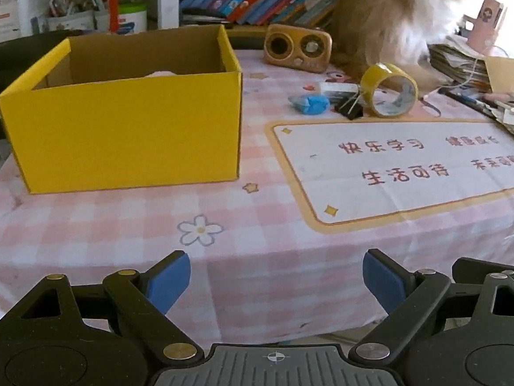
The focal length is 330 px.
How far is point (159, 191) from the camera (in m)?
0.313
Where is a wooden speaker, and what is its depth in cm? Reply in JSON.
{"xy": [297, 47], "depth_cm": 61.0}
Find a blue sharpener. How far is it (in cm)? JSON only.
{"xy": [309, 103], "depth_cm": 46.9}
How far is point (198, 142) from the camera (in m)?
0.300
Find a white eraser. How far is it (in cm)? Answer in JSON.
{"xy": [338, 88], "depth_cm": 50.7}
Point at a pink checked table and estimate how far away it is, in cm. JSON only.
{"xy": [109, 219], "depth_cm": 27.5}
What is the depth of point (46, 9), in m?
0.670
